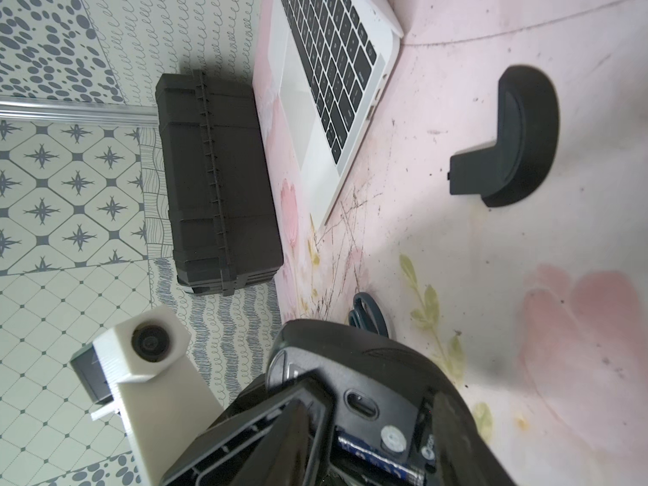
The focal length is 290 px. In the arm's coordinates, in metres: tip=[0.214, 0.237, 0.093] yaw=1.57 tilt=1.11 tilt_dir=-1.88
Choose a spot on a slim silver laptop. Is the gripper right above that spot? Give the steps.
Slim silver laptop: at (332, 39)
Going straight down, the gripper lands at: (417, 396)
Offset right in the image ≈ -0.186 m
Offset up in the image ≈ 0.190 m
Image right, in the arm's axes = (cos(yaw), sin(yaw)) = (cos(1.57), sin(1.57)) = (0.001, 1.000)
Image up, in the arm's axes = (-sin(yaw), cos(yaw)) = (-1.000, 0.001)
Move = offset right × image right + offset up × image up = -0.186 × (0.001, 1.000) + 0.190 × (-1.000, 0.001) = (-0.190, -0.186) m
Goal = tip + move = (0.214, 0.237) + (-0.190, -0.186) = (0.024, 0.051) m
Length of the move = √((-0.190)² + (-0.186)²) = 0.266 m
Lined up (within 0.02 m)? 0.266 ≥ 0.02, so no
